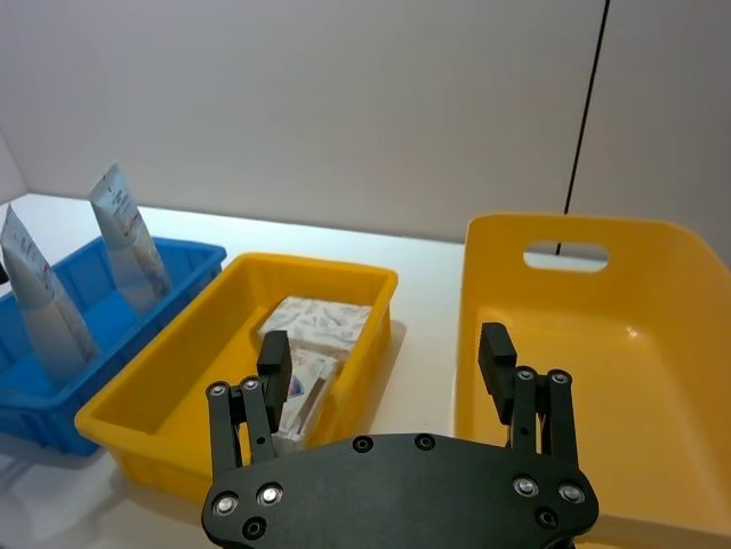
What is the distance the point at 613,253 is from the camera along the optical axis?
17.12 inches

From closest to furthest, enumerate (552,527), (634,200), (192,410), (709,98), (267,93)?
(552,527)
(192,410)
(709,98)
(634,200)
(267,93)

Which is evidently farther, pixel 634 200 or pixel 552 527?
pixel 634 200

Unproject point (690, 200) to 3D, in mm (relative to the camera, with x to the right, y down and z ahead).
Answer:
(375, -85, 517)

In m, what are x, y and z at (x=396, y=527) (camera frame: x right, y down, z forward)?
(0.006, 0.054, 0.095)

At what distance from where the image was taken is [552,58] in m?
0.481

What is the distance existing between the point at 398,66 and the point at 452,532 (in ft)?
1.753

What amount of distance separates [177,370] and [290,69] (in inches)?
15.57

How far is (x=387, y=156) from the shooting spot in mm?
603

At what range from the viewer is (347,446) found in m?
0.117

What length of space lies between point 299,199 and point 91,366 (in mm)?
392

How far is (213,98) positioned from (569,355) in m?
0.565

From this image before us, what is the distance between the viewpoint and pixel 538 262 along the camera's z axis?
22.69 inches

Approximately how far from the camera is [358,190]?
25.44 inches

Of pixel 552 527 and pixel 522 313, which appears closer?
pixel 552 527

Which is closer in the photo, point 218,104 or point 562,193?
point 562,193

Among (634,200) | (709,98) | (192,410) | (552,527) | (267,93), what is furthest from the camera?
(267,93)

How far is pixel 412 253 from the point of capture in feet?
2.007

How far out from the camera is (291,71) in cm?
57.6

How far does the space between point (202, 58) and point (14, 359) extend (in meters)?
0.430

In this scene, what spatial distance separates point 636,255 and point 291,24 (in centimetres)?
46.8

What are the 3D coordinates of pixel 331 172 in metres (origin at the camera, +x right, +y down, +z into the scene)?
(-0.051, -0.145, 0.642)

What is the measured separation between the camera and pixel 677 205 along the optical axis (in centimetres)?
52.3
